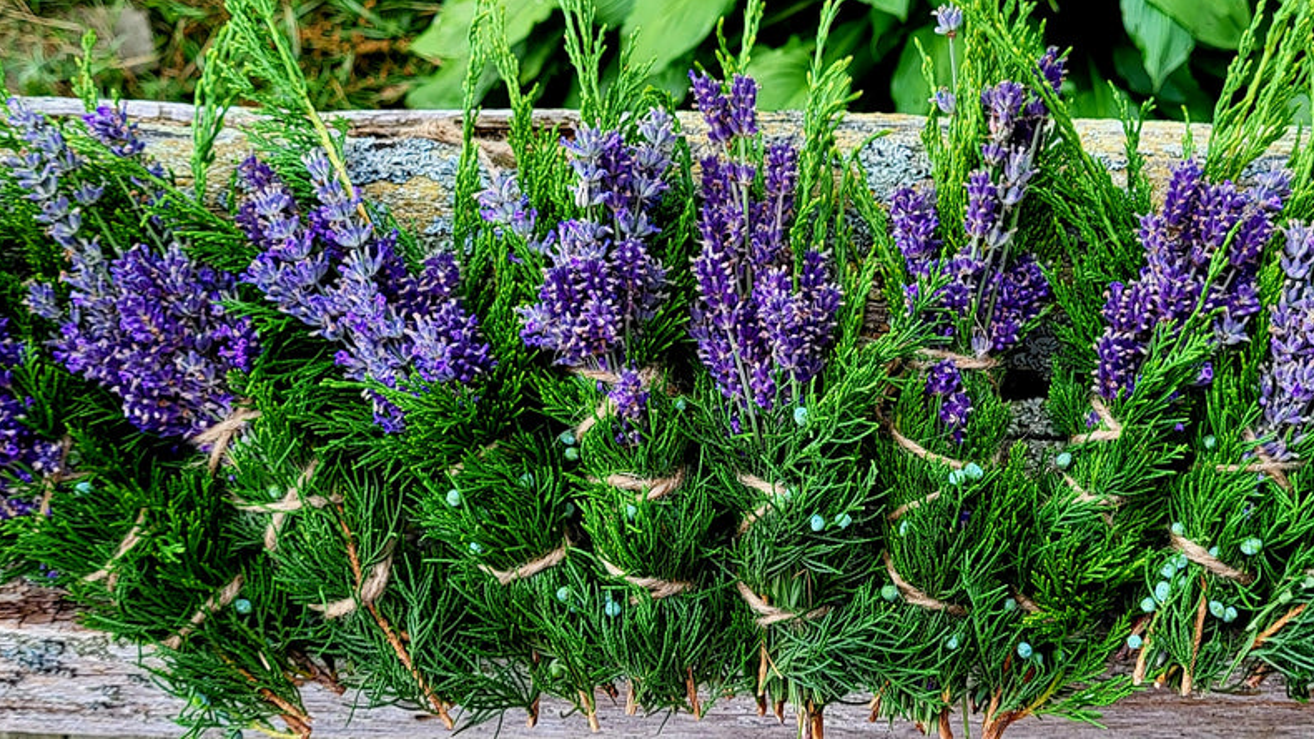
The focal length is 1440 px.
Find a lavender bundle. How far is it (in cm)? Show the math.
Pixel: (965, 436)
Opposite edges: (943, 726), (958, 10)
Span in pixels = √((958 − 943)² + (726 − 10)²) = 716 px
Actual span ≈ 24.0 cm
Depth = focal length × actual span / span in pixels = 1440 × 24.0 / 716 = 48.3 cm
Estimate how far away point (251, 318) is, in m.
0.483
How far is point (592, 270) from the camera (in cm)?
45.7
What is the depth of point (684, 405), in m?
0.481
